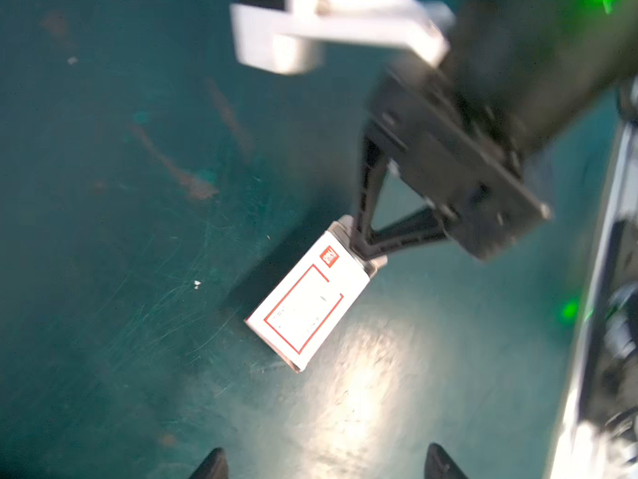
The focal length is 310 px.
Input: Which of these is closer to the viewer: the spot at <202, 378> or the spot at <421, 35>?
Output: The spot at <421, 35>
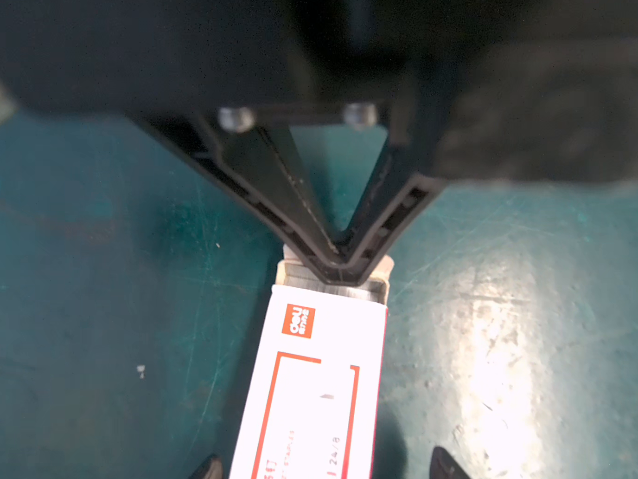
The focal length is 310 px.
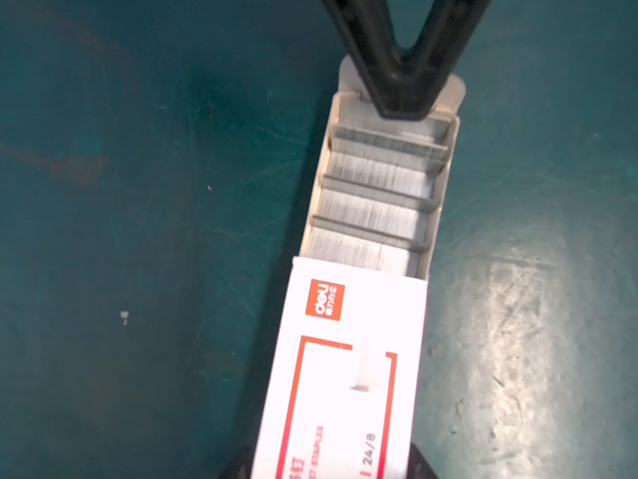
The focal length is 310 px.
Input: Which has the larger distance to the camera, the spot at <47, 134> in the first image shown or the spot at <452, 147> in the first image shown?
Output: The spot at <47, 134> in the first image shown
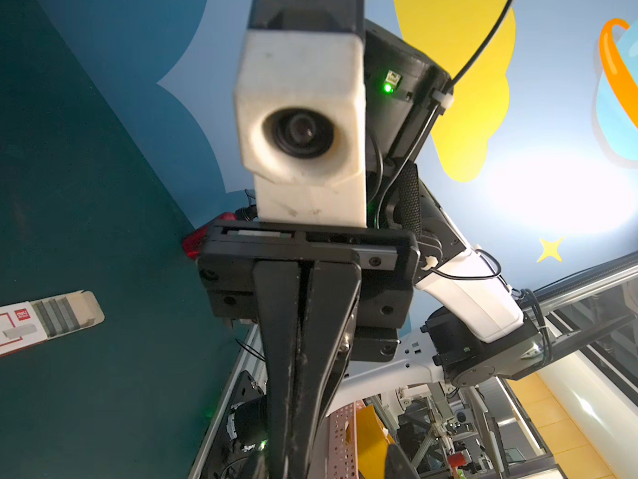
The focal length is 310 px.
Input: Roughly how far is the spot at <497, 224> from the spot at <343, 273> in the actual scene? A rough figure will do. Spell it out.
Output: Sixty-seven centimetres
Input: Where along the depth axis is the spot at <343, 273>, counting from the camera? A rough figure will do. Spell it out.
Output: Thirteen centimetres
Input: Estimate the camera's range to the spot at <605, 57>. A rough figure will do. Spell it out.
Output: Fifty-eight centimetres
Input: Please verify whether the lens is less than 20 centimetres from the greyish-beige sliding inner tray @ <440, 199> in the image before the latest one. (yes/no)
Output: Yes
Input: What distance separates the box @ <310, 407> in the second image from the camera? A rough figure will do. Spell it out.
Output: Nine centimetres
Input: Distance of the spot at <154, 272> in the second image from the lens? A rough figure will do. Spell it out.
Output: Twelve centimetres
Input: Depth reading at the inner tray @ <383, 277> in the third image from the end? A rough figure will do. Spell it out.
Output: Ten centimetres
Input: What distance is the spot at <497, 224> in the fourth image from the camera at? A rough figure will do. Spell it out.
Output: Sixty-eight centimetres
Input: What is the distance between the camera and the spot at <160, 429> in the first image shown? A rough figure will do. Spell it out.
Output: Sixteen centimetres
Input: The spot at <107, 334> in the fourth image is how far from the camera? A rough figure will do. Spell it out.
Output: Thirty-seven centimetres
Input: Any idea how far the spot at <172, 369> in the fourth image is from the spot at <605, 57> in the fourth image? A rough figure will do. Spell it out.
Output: Eighty-six centimetres
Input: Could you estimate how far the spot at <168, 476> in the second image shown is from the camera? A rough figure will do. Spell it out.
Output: Ten centimetres
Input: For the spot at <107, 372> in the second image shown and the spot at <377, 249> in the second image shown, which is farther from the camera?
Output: The spot at <107, 372> in the second image shown
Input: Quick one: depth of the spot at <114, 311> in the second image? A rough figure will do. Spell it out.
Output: Eleven centimetres
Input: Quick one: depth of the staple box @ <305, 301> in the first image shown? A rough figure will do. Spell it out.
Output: Seventeen centimetres
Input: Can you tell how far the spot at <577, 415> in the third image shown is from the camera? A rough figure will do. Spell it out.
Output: Nine centimetres
